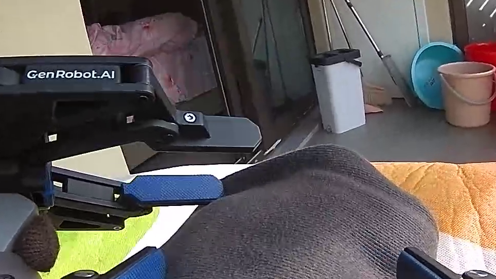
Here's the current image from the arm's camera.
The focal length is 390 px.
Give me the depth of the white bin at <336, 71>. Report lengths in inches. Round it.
68 inches
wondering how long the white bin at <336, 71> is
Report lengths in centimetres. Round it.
39 centimetres
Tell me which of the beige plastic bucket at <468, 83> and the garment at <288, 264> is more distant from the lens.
the beige plastic bucket
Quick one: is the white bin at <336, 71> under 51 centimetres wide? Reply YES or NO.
YES
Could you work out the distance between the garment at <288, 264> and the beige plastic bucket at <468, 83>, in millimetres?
1651 millimetres
